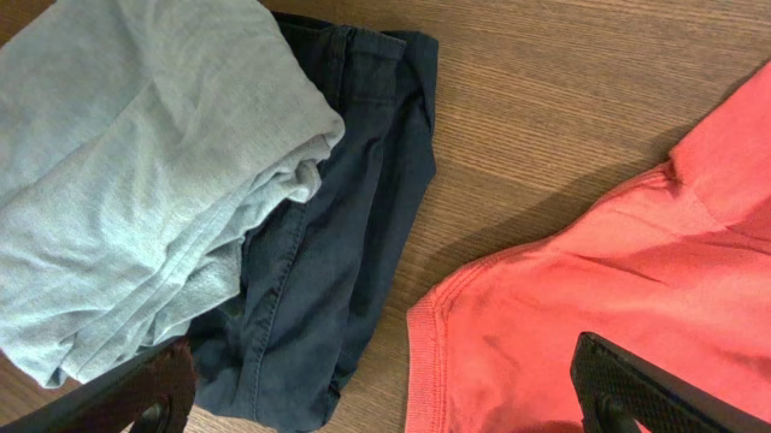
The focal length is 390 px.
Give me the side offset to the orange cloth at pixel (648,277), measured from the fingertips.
5.6 in to the right.
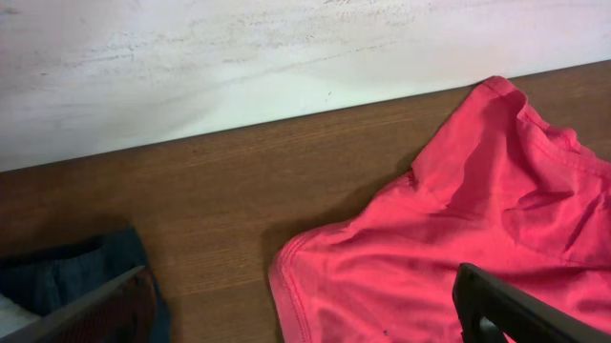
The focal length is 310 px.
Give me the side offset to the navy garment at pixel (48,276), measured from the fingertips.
7.4 in to the left.
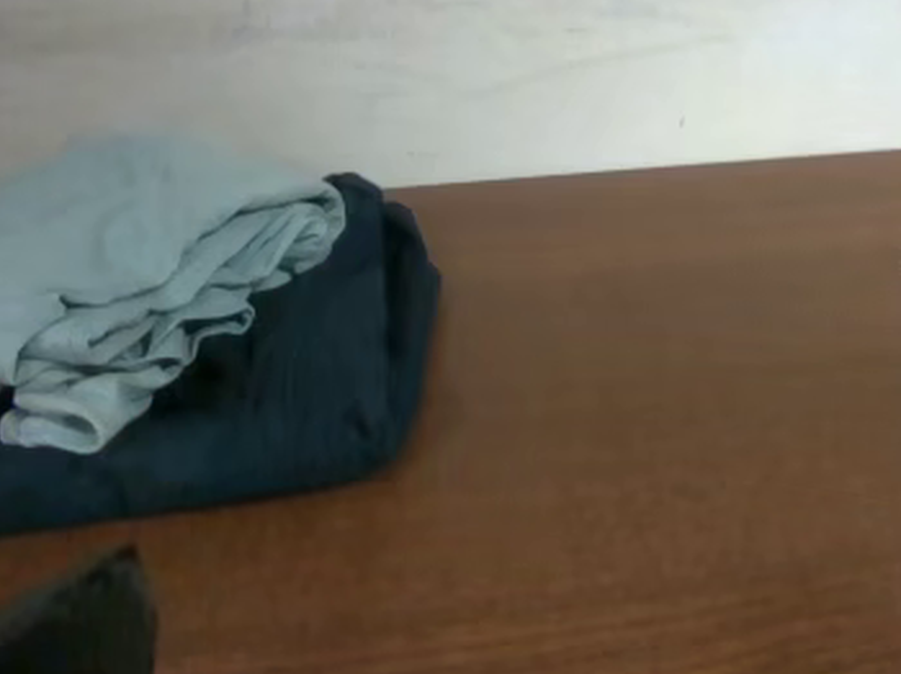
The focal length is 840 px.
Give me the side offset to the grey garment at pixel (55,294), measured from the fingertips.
7.7 in to the left.
